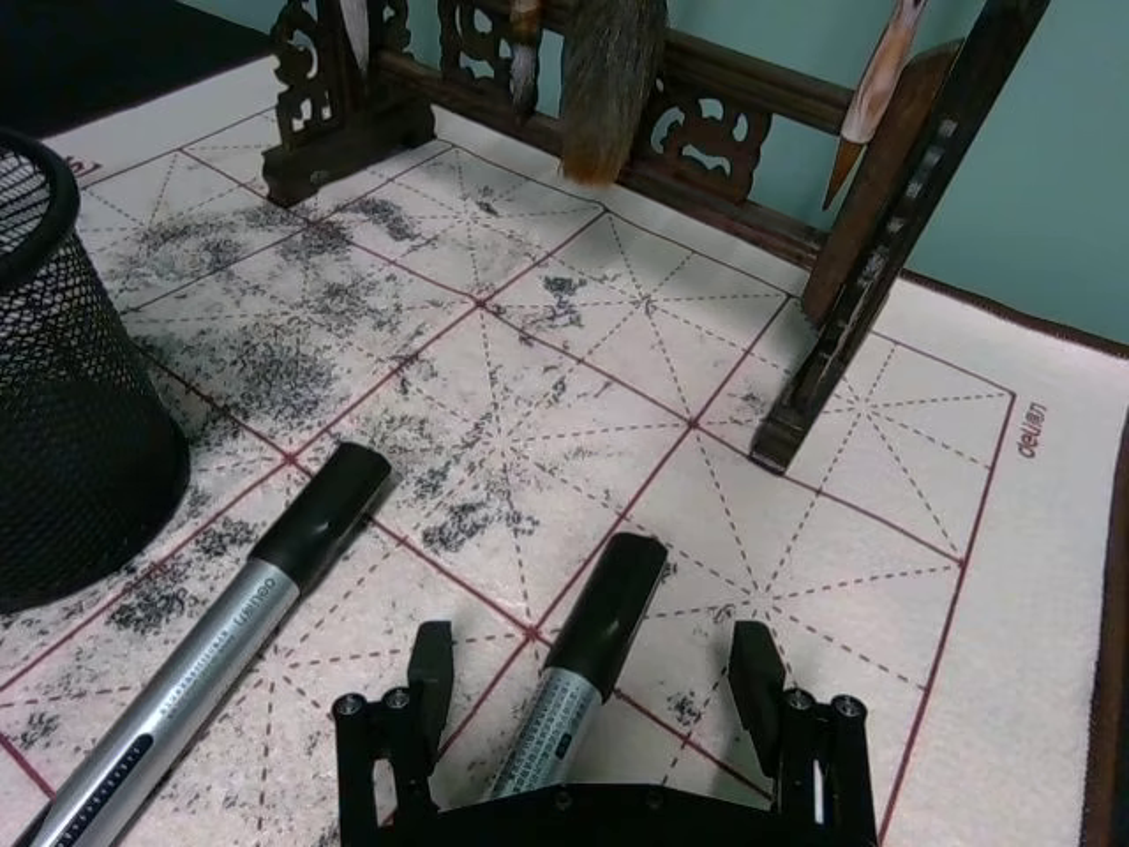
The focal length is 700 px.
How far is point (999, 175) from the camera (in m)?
0.295
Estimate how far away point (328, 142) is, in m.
0.330
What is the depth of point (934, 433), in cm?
26.4
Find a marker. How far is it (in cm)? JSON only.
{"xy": [96, 803], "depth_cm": 15.0}
